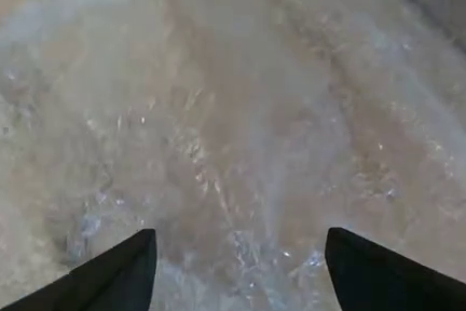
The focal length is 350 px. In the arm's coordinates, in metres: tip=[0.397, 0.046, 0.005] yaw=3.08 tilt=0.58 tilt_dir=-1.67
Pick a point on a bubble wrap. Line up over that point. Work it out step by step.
Bubble wrap: at (238, 119)
Where the gripper would land: (241, 247)
Error right in the picture ≈ 0.000 m
Error up in the picture ≈ 0.052 m
Picture right, in the arm's axes = (cos(yaw), sin(yaw)) = (cos(3.08), sin(3.08)) = (-0.998, 0.062)
Picture up, in the arm's axes = (-sin(yaw), cos(yaw)) = (-0.062, -0.998)
Move = error right × picture right + error up × picture up = 0.000 × (-0.998, 0.062) + 0.052 × (-0.062, -0.998) = (-0.003, -0.052) m
Target = tip + move = (0.397, 0.046) + (-0.003, -0.052) = (0.394, -0.006) m
Length of the move = √((-0.003)² + (-0.052)²) = 0.052 m
Already lined up (within 0.02 m)? 0.052 ≥ 0.02, so no
